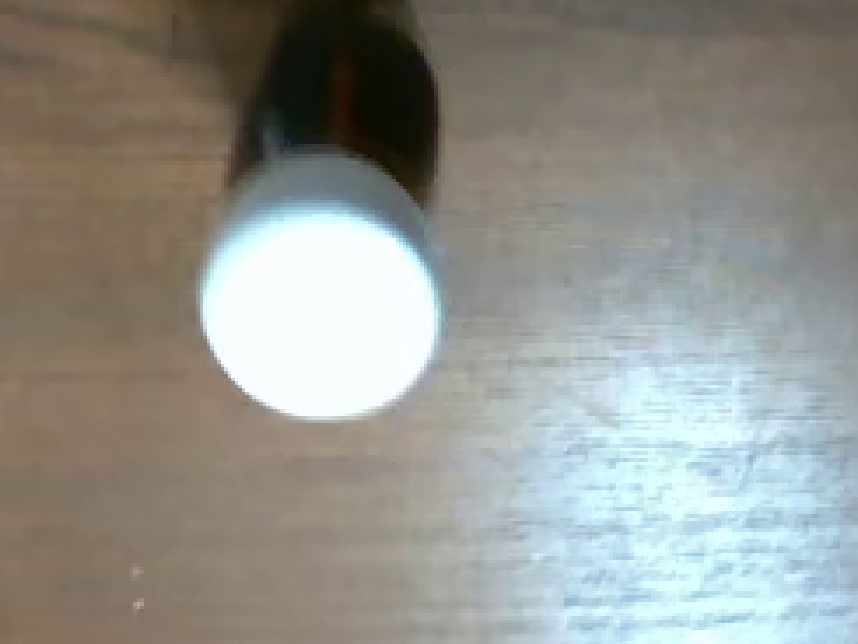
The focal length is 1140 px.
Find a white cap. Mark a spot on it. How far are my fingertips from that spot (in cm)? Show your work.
Where the fingertips would meet: at (383, 609), depth ≈ 9.5 cm
White cap: at (320, 288), depth ≈ 13.6 cm
Ahead = object depth - fingertip depth = 13.6 - 9.5 = 4.1 cm
Right of the fingertips ≈ -0.8 cm
Down from the fingertips ≈ -2.3 cm
Total distance = √(ahead² + right² + down²) = √(4.1² + (-0.8)² + (-2.3)²) = 4.8 cm
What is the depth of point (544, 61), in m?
0.245
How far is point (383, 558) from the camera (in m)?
0.287
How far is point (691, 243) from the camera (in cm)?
26.0
